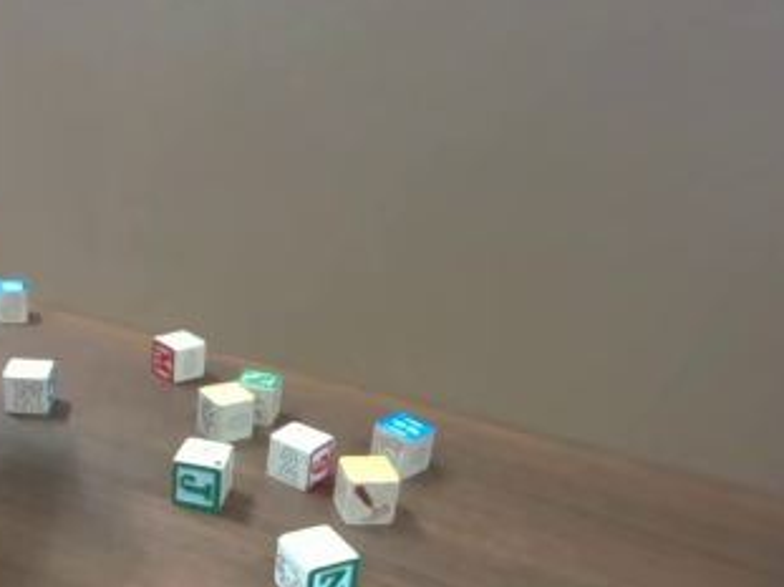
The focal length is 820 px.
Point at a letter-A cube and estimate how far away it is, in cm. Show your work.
Location: (202, 462)
Edge pixels: (197, 507), (207, 442)
Size in the image = √((207 - 197)² + (507 - 442)²) = 66 px
Actual size ≈ 3.8 cm
Distance from the camera = focal length · actual size / size in the image = 820 · 3.8 / 66 = 47.2 cm
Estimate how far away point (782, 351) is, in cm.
53.5
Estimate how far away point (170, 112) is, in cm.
66.0
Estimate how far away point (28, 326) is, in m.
0.726
